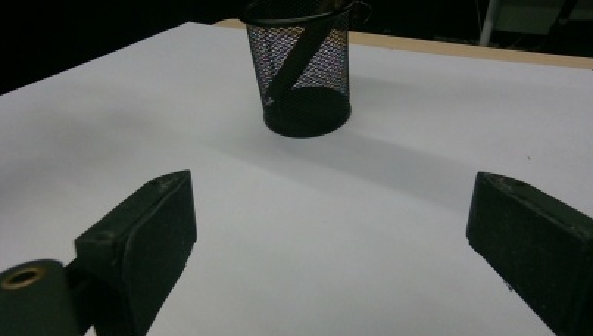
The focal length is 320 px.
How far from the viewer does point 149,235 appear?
0.069 m

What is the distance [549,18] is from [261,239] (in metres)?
1.629

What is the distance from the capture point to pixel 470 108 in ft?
0.920

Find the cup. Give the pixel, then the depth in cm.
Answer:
(303, 62), 23.4 cm

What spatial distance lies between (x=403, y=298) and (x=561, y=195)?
0.127 m

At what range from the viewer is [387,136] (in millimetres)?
265

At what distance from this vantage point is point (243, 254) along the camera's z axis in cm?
19.4

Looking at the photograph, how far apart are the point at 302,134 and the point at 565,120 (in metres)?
0.214

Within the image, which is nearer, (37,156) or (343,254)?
(343,254)

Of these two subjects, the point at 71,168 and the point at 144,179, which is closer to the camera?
the point at 144,179

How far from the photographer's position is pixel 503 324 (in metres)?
0.146

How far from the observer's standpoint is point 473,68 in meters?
0.333

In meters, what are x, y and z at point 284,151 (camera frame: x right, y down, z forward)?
(-0.010, -0.014, 0.266)

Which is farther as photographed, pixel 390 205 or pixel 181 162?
pixel 181 162

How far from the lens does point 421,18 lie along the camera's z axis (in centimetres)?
172.6

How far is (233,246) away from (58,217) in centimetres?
14.2

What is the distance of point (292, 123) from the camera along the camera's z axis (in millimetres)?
270

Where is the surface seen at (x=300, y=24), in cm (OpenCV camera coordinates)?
(0.3, -9.6, 21.3)
